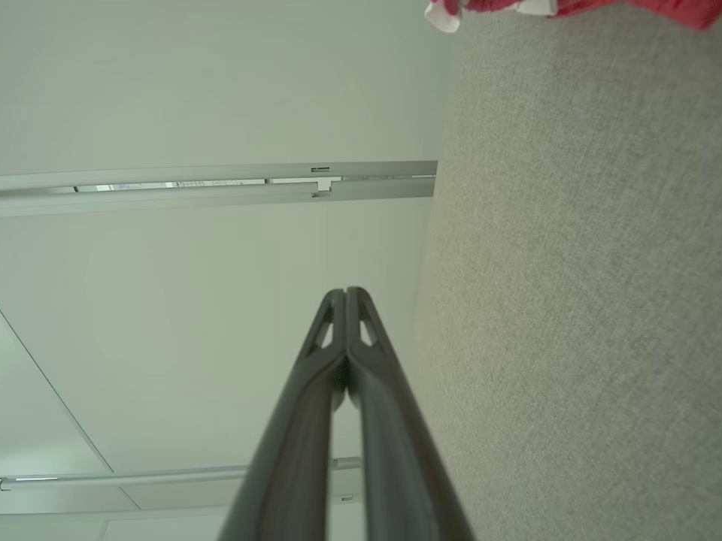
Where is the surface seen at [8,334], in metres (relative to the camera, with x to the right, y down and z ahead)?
(-0.757, 0.139, 0.728)

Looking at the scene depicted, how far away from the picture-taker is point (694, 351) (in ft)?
0.438

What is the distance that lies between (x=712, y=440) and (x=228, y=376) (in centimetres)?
89.9

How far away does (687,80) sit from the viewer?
129 mm

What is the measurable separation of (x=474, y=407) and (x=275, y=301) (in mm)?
571

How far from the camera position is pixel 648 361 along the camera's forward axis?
0.495 ft

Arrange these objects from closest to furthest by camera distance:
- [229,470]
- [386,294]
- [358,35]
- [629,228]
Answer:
[629,228] → [358,35] → [386,294] → [229,470]

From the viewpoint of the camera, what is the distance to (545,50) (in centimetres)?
20.2

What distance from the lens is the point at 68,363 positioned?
793 mm

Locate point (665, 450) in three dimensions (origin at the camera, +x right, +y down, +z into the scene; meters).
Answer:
(0.117, 0.069, 0.146)

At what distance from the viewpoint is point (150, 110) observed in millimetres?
570

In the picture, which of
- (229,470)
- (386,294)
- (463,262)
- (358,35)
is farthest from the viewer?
(229,470)

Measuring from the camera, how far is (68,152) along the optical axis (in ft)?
1.892

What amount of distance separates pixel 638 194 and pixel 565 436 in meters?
0.126

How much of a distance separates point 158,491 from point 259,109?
3.847 feet

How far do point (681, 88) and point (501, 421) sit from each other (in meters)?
0.214

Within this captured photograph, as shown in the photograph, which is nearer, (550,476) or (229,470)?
(550,476)

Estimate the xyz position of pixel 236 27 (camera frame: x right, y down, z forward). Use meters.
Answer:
(-0.185, -0.364, 0.535)

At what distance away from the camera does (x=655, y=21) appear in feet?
0.454

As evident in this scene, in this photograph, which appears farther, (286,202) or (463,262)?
(286,202)

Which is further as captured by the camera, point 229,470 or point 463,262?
point 229,470

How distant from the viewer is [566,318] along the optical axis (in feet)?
0.642

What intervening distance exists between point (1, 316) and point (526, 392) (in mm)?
971
